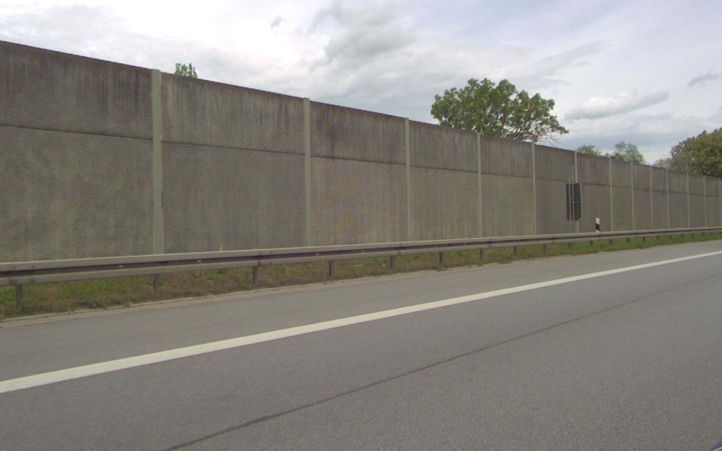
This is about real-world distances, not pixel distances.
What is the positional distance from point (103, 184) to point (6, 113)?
1936 millimetres

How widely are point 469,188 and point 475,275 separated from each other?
21.5 feet

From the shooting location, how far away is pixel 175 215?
33.2ft

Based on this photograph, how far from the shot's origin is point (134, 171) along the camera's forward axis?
375 inches

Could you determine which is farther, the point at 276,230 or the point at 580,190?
the point at 580,190

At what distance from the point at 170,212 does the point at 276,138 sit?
324 centimetres

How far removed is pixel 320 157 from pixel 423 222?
4.55 meters

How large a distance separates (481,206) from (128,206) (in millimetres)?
12432

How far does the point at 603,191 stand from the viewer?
25.8 m

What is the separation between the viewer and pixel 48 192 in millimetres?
8422

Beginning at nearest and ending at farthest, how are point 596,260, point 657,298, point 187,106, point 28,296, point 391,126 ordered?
point 28,296
point 657,298
point 187,106
point 391,126
point 596,260

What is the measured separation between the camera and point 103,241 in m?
9.08

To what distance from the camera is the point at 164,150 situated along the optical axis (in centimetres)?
996

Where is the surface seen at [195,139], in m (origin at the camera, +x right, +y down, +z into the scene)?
(-3.55, -1.78, 10.46)

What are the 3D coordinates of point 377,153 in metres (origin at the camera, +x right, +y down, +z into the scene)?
(0.47, -2.01, 14.56)

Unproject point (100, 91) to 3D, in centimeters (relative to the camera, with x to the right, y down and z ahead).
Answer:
(-496, -246, 906)

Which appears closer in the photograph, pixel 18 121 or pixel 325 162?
pixel 18 121

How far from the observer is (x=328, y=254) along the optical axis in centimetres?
1041

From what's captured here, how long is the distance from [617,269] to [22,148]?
13727mm

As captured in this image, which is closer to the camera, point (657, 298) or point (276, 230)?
point (657, 298)

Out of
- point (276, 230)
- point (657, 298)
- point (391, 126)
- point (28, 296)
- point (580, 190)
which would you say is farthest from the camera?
point (580, 190)

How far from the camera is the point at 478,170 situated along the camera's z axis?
18.2 meters

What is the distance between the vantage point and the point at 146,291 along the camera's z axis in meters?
8.12
